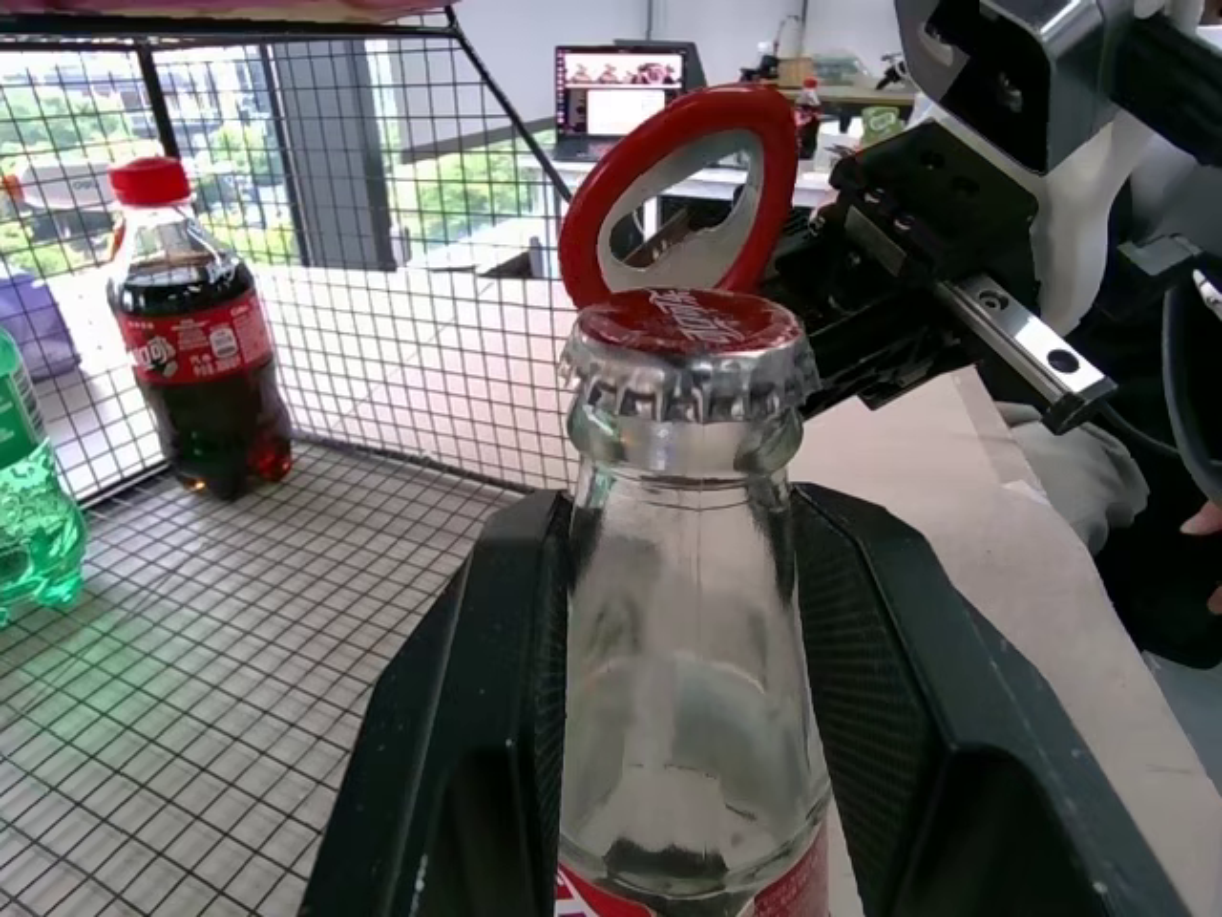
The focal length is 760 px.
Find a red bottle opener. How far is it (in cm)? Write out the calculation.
Pixel: (715, 123)
Opposite edges: (571, 203), (792, 183)
Size in the image = sqrt((792 - 571)^2 + (203 - 183)^2) = 222 px
Actual size ≈ 4.3 cm
Distance from the camera = focal length * actual size / size in the image = 760 * 4.3 / 222 = 14.7 cm
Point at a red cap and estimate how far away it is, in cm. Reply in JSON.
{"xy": [149, 180], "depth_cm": 31.5}
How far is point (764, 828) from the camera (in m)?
0.100
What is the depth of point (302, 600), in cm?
31.6
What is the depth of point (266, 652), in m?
0.290
